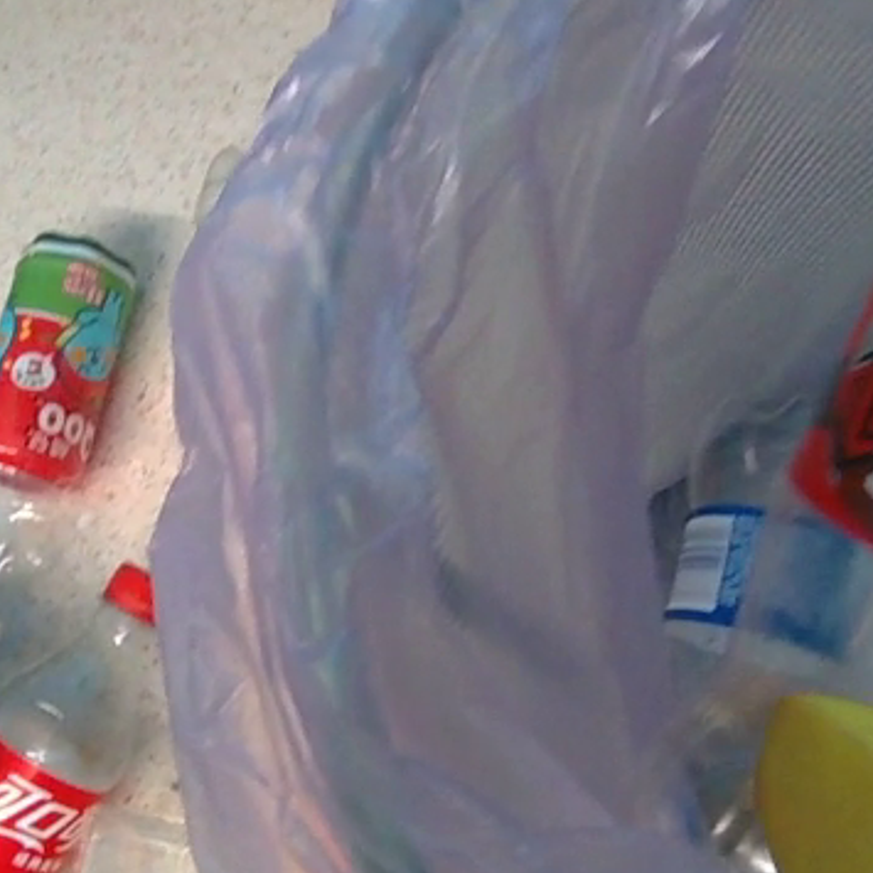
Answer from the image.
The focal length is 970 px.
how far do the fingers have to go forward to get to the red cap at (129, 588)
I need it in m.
Around 0.274 m forward.
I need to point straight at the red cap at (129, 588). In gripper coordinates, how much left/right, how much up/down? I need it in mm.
Move 85 mm left and 194 mm down.
